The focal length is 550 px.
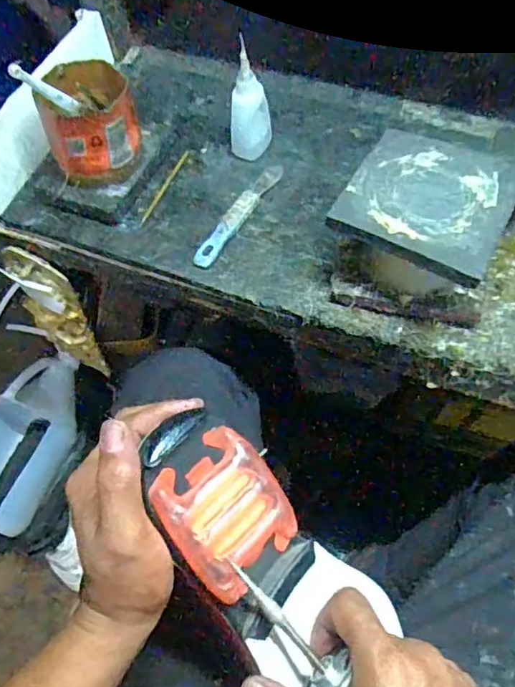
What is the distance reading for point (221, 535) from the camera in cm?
31.3

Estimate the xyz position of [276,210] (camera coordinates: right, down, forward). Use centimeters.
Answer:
(1.8, -12.1, 50.5)

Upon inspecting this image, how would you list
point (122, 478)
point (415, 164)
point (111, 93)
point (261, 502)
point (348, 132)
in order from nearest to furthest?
point (122, 478) < point (261, 502) < point (415, 164) < point (111, 93) < point (348, 132)

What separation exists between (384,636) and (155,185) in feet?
1.372

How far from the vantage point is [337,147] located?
1.777ft

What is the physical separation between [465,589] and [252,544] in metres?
0.213

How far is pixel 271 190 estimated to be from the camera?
1.703ft

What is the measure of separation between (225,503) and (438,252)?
0.719 feet

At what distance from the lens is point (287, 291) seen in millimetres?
460

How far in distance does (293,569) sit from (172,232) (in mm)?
302

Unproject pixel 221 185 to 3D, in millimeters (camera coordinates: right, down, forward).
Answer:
(-34, -149, 521)

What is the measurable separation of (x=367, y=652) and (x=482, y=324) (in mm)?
260

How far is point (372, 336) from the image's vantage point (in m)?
0.443

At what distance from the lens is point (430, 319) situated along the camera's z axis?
434 mm

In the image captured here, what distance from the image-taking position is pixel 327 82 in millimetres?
595

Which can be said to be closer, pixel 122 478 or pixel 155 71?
pixel 122 478

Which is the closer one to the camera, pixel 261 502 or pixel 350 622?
pixel 350 622

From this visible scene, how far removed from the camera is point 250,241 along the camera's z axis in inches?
19.25

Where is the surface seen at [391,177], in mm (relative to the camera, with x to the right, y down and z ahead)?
(102, -126, 420)

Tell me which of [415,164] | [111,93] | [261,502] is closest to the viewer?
[261,502]

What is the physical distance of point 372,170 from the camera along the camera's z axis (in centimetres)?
42.5

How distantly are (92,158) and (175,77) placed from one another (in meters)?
0.191

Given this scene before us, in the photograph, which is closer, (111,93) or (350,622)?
(350,622)
